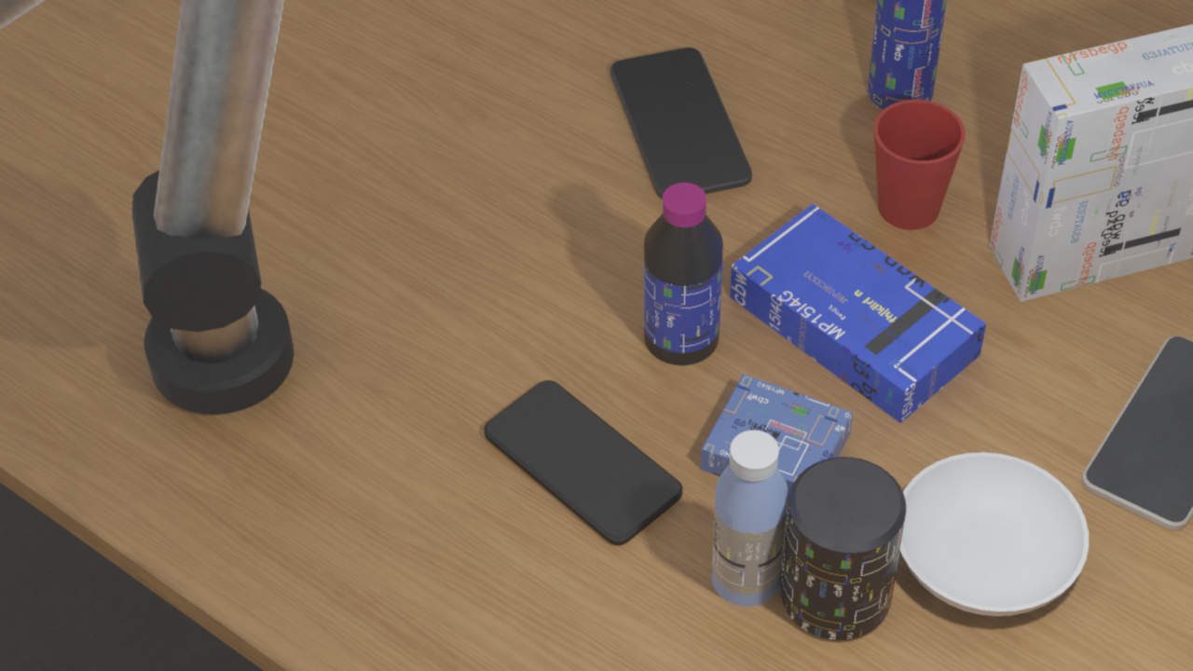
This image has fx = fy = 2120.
Tell me how far into the scene the box located at [784, 419] sits, measured from the camera. Use meters. Use a full sentence.
Measured from the camera, the box located at [784, 419] is 1.48 meters away.
Depth reading at the phone located at [583, 462]? Use meters. Use a full sentence.
The estimated depth of the phone located at [583, 462] from the camera is 1.48 meters.
Of the spot at pixel [172, 106] and the spot at pixel [916, 118], which lies nearer to the camera? Use a full sentence.
In the comparison between the spot at pixel [172, 106] and the spot at pixel [916, 118], the closer to the camera is the spot at pixel [172, 106].
what is distance between the spot at pixel [308, 269] and the phone located at [583, 462]
Use meters. Reply in plain English.
Straight-line distance, the spot at pixel [308, 269] to the phone located at [583, 462]: 0.28 meters.
Estimate how far from the lens the spot at pixel [308, 269] is. Use meters. Use a full sentence.
The spot at pixel [308, 269] lies at roughly 1.61 meters from the camera.
